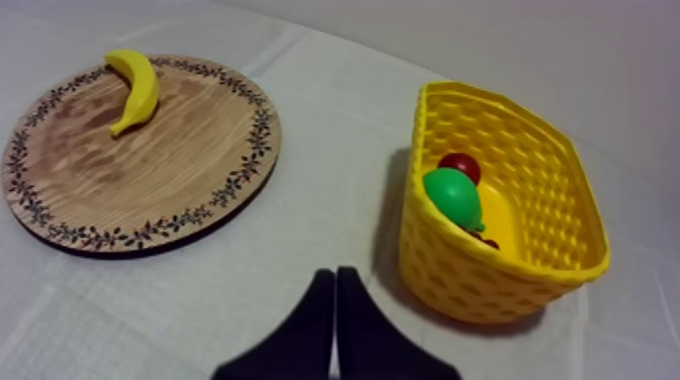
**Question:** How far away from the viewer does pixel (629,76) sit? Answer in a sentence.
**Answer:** In camera coordinates, pixel (629,76) has a depth of 0.518 m.

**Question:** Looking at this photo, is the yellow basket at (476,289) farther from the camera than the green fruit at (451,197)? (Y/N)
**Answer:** N.

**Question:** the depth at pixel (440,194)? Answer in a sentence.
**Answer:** Relative to the camera, pixel (440,194) sits at a depth of 0.338 m.

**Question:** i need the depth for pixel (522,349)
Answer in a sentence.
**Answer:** The camera is separated from pixel (522,349) by 0.305 m.

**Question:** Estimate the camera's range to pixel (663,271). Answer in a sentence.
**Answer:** The depth of pixel (663,271) is 0.435 m.

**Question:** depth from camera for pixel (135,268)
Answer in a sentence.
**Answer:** The camera is separated from pixel (135,268) by 0.267 m.

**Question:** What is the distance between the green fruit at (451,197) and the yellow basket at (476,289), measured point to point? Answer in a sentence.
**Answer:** The distance of the green fruit at (451,197) from the yellow basket at (476,289) is about 0.095 m.

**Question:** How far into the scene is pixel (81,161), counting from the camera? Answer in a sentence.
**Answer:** Looking through the camera, pixel (81,161) is about 0.319 m away.

